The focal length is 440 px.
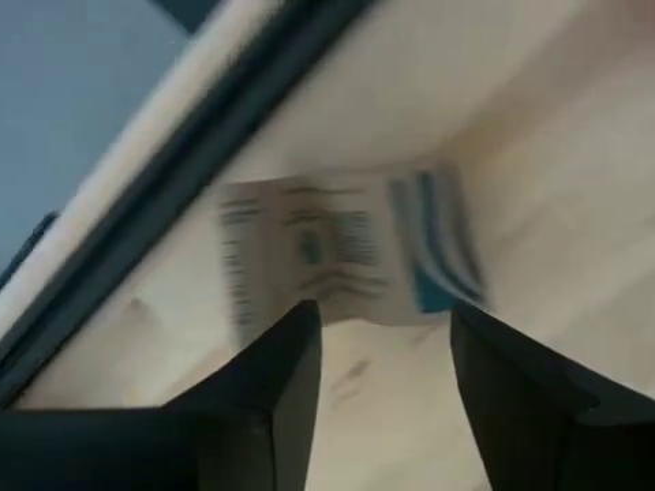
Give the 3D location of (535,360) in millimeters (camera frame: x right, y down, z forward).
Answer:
(35, 20, 72)

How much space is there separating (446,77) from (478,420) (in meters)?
0.123

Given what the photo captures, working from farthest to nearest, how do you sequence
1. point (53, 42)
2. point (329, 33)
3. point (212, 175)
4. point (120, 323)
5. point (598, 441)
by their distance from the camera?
point (53, 42) > point (120, 323) > point (212, 175) > point (329, 33) > point (598, 441)

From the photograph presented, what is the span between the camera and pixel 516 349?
77mm

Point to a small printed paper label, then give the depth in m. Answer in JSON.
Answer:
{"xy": [343, 259], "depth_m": 0.164}

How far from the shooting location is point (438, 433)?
0.193 m

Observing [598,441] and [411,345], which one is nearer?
[598,441]

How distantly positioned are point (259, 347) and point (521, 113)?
0.132 m

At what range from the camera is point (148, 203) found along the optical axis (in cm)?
18.7

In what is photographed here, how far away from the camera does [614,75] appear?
0.147 meters

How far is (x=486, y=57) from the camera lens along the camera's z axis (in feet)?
0.512

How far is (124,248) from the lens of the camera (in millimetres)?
197

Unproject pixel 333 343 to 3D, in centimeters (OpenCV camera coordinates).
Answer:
(0.3, 4.3, 19.6)

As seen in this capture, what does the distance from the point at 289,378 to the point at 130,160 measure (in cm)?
15.0

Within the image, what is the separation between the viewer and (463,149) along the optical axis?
0.542 feet

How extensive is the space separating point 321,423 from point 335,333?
0.046 m

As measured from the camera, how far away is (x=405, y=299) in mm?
159

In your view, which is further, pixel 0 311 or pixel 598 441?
pixel 0 311
